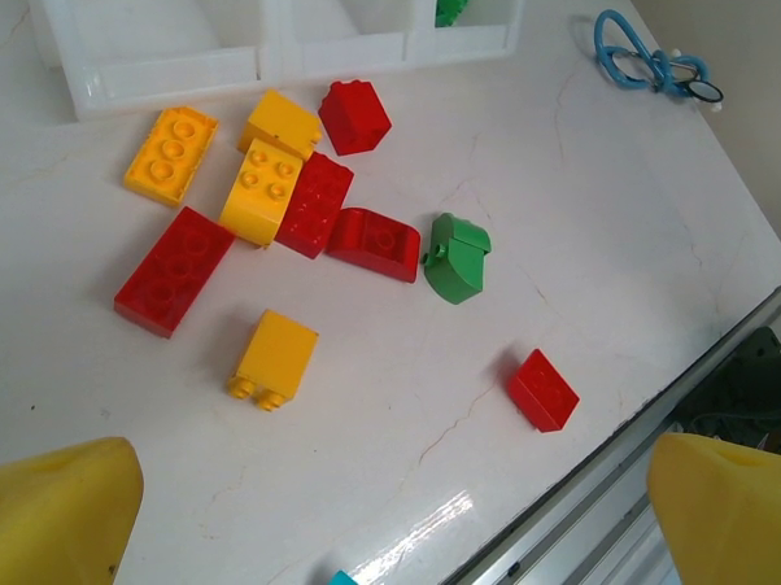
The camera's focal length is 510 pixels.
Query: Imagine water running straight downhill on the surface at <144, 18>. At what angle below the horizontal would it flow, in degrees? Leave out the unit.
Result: 1
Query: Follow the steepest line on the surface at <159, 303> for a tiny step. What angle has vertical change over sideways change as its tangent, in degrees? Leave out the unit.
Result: 3
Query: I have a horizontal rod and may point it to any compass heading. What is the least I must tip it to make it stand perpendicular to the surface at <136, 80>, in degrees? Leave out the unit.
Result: 44
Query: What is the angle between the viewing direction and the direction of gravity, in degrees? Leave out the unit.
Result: 34
